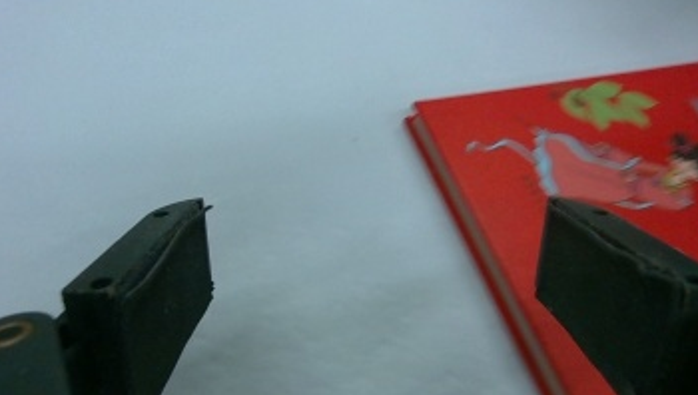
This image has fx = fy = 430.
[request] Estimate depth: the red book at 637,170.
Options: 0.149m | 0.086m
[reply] 0.149m
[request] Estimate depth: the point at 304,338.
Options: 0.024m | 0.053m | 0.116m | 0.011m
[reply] 0.116m
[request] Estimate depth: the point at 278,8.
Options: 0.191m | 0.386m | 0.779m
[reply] 0.191m
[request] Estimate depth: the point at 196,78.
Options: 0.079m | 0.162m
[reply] 0.162m
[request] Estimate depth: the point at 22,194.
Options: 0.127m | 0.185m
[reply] 0.127m
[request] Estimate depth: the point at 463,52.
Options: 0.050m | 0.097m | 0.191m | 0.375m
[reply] 0.191m
